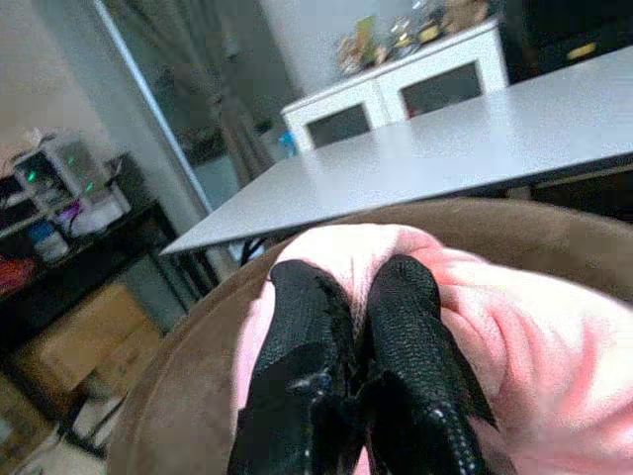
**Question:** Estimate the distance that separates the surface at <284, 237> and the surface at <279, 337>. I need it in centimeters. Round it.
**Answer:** I get 77 centimetres.

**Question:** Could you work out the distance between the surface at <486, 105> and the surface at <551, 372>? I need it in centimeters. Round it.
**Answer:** Just about 105 centimetres.

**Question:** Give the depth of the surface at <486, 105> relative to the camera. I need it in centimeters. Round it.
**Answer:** The surface at <486, 105> sits about 100 centimetres away.

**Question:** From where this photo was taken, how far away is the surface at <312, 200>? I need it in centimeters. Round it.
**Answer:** The depth is 90 centimetres.

